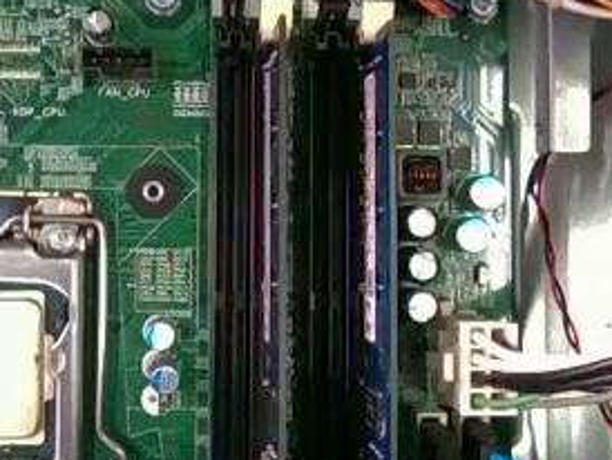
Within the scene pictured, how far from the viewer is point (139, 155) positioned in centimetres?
19.3

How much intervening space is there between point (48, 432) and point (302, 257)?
0.215ft

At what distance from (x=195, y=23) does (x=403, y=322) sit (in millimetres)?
80

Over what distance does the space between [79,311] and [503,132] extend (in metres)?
0.102

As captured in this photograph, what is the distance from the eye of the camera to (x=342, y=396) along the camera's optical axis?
194mm

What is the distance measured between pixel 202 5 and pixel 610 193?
110 millimetres

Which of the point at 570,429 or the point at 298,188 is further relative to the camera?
the point at 570,429

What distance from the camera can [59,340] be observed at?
0.609ft

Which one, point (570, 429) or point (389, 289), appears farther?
point (570, 429)

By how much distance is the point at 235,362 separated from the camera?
0.635 ft

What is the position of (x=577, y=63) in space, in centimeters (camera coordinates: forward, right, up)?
(21.2, 6.3, 3.9)

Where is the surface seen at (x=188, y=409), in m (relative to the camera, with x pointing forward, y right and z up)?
(0.195, -0.026, -0.039)

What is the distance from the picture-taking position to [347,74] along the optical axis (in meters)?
0.188

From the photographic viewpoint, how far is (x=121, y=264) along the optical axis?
0.193 m

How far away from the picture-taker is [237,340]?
0.636ft

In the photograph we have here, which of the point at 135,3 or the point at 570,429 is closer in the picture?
the point at 135,3

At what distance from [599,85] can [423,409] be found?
0.091 meters

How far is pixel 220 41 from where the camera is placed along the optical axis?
19.3 centimetres

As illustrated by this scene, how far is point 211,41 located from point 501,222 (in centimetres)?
7.6

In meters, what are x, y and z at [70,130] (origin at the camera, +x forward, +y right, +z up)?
(0.191, -0.052, 0.022)

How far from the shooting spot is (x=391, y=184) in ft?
0.588
